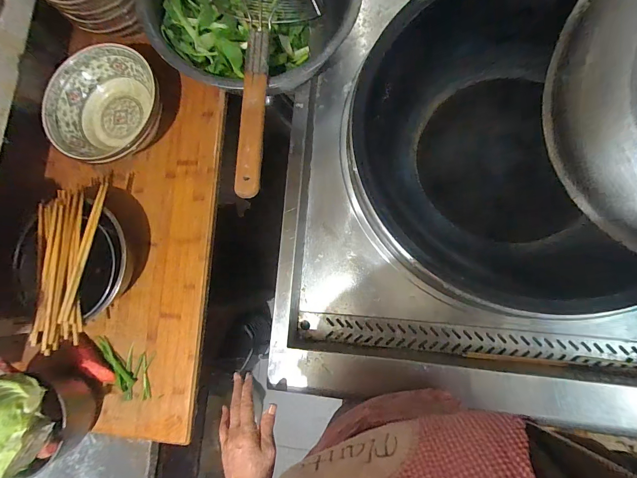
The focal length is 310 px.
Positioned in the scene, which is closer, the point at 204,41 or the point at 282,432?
the point at 204,41

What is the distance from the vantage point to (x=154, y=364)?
57.4cm

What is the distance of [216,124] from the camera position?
634mm

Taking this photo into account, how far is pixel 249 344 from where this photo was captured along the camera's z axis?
1.08 m

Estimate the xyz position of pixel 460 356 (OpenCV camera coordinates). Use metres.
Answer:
(0.269, 0.223, 0.586)

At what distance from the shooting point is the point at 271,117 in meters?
1.08

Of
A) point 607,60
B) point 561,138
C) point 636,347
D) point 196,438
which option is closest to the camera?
point 607,60

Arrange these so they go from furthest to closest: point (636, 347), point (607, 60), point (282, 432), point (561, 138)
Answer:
point (282, 432) → point (636, 347) → point (561, 138) → point (607, 60)

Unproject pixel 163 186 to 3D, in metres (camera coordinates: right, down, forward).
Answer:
(-0.314, -0.107, 0.627)

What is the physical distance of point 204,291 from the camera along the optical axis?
588 mm

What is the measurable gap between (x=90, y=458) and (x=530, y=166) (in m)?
1.08

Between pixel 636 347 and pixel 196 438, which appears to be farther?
pixel 196 438

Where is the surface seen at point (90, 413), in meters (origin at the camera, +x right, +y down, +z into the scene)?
(-0.397, 0.304, 0.540)

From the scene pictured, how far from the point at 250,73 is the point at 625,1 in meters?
0.52

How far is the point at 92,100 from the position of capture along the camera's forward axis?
630 millimetres

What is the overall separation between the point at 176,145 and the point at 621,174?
747 millimetres

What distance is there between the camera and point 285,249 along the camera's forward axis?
59.1 centimetres

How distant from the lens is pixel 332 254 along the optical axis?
635mm

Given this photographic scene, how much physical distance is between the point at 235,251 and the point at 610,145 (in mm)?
921

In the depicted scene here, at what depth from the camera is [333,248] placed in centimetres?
63.7

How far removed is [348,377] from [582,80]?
606mm

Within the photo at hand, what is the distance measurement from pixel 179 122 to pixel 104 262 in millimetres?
307

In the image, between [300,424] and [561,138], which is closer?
[561,138]
